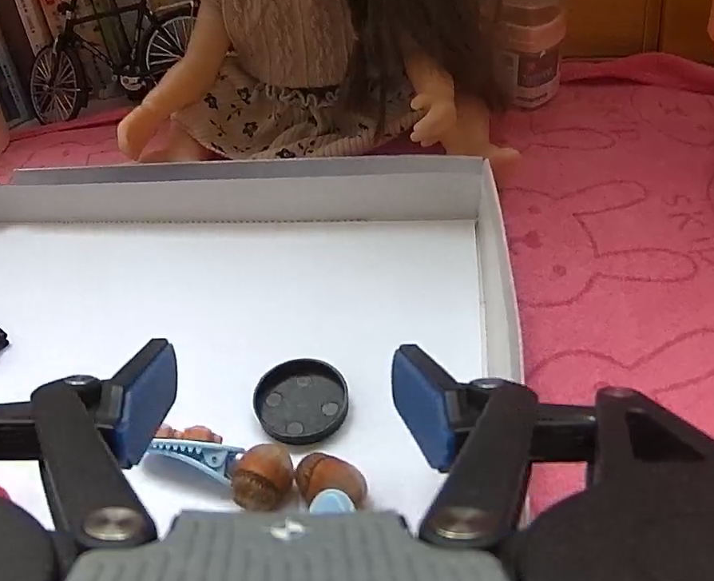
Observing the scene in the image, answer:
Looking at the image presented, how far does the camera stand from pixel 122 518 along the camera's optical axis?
0.059 meters

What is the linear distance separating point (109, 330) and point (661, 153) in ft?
1.000

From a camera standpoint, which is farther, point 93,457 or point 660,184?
point 660,184

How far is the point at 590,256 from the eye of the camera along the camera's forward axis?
0.845 ft

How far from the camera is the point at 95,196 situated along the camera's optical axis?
290 mm

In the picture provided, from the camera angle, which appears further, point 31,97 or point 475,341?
point 31,97

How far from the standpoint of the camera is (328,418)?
20.5 centimetres

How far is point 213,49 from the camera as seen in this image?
0.316 metres

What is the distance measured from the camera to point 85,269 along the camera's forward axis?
276 millimetres

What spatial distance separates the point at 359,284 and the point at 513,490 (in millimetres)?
189

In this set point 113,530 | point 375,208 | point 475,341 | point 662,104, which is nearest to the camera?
point 113,530

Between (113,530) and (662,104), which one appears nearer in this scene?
(113,530)

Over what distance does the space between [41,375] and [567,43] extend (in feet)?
1.222

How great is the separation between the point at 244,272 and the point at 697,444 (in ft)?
0.714

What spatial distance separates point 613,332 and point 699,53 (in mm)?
262

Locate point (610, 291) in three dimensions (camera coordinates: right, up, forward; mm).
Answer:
(110, -3, 242)

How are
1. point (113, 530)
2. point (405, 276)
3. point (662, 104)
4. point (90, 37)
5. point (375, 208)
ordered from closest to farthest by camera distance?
1. point (113, 530)
2. point (405, 276)
3. point (375, 208)
4. point (662, 104)
5. point (90, 37)

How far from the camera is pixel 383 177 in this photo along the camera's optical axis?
10.49 inches

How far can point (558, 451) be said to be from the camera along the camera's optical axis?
88 mm

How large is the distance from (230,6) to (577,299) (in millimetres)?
233

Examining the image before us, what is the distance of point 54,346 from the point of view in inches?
9.49

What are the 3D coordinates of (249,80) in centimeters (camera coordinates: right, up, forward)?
(-6.3, 12.4, 33.3)

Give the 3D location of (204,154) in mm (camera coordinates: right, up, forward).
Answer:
(-86, 76, 323)
